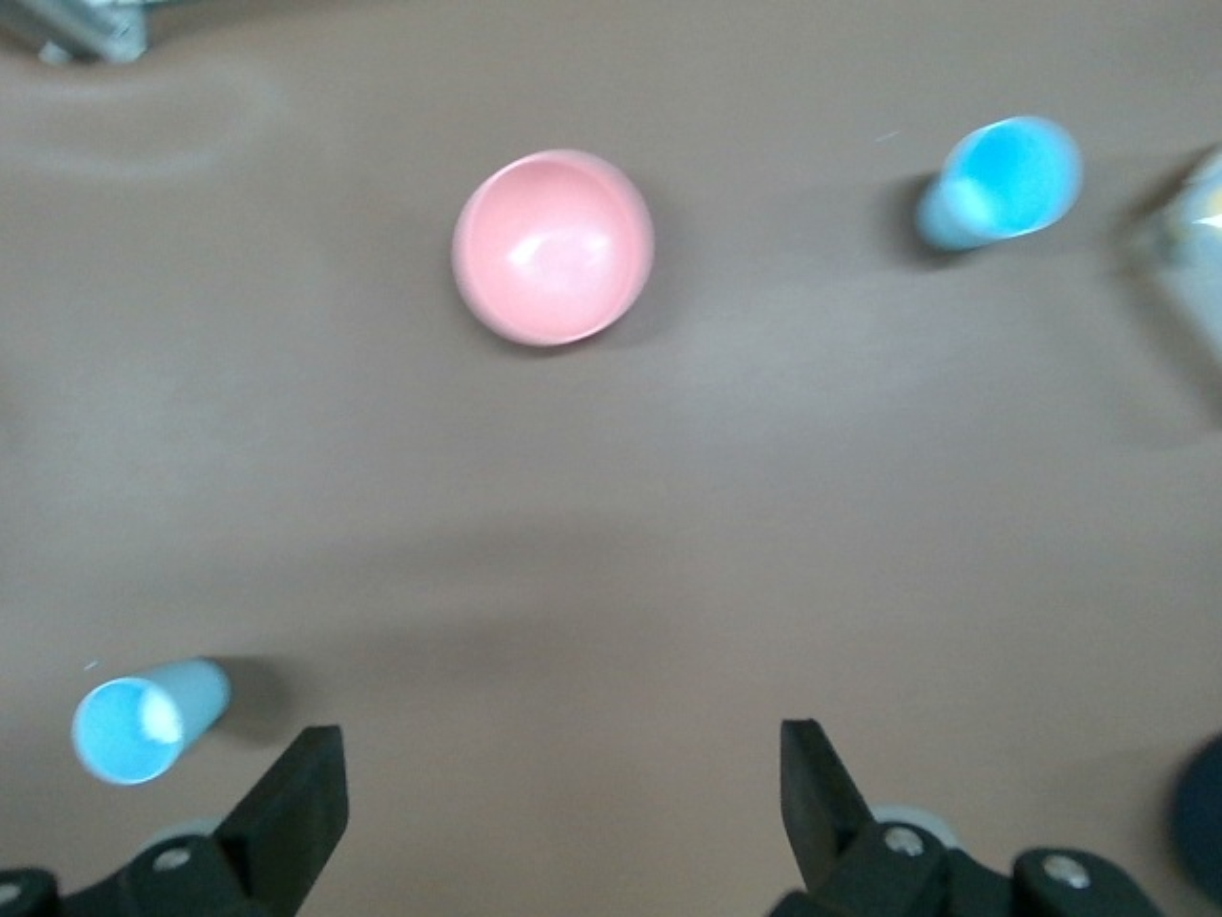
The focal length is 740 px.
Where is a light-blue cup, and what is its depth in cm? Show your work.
Pixel: (1007, 182)
Edge pixels: (978, 129), (1013, 235)
Span in pixels = sqrt((1013 - 978)^2 + (235 - 129)^2) = 112 px
Actual span: about 8.0 cm
Depth = focal length * actual span / span in pixels = 740 * 8.0 / 112 = 52.9 cm
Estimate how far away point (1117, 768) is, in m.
0.579
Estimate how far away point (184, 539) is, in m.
0.600
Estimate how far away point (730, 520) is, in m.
0.582
